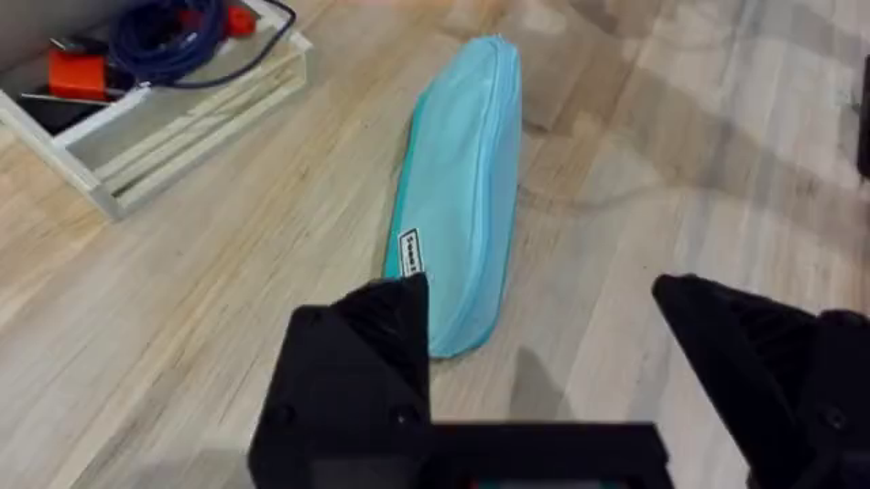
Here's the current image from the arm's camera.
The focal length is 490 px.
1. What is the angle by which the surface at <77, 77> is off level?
17 degrees.
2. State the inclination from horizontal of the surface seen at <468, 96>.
42 degrees.
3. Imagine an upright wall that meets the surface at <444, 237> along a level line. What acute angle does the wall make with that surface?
24 degrees.
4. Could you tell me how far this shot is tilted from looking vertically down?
28 degrees.
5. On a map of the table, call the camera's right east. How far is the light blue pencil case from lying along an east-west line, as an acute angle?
84 degrees.
